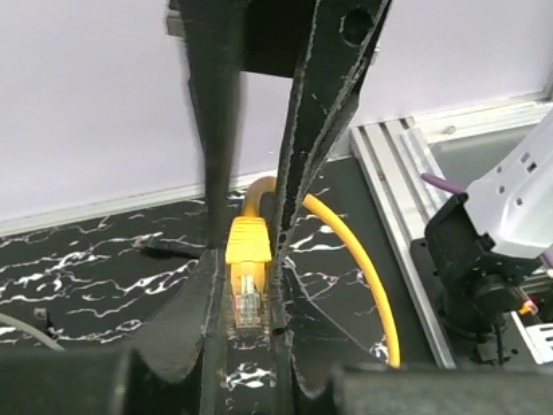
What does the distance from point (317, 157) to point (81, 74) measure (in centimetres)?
51.9

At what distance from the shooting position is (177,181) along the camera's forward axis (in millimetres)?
737

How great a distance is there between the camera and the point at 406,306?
1.854 ft

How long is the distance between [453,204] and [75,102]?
453 mm

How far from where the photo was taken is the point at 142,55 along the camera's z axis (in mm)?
602

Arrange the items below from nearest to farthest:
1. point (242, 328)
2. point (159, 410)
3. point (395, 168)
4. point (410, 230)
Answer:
1. point (159, 410)
2. point (242, 328)
3. point (410, 230)
4. point (395, 168)

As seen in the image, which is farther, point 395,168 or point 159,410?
point 395,168

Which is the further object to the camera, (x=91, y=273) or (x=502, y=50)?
(x=502, y=50)

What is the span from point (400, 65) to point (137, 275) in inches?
16.74

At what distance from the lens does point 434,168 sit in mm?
679

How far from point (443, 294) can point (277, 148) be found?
318 millimetres

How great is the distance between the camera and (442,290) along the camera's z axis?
0.540 meters

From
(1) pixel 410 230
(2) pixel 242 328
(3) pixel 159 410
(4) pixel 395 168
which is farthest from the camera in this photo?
(4) pixel 395 168

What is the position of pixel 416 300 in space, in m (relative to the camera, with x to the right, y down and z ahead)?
(0.149, 0.099, 0.561)

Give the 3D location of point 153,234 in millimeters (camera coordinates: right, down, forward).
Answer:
(-156, 34, 659)

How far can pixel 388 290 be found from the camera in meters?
0.580

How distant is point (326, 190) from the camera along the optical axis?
0.686 meters

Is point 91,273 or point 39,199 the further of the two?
point 39,199

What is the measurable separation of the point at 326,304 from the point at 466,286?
16.9cm

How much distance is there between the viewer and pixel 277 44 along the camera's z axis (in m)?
0.148

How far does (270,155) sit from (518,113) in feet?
1.136

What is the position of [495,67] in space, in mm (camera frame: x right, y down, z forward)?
(295, -188, 709)

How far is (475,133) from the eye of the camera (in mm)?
715
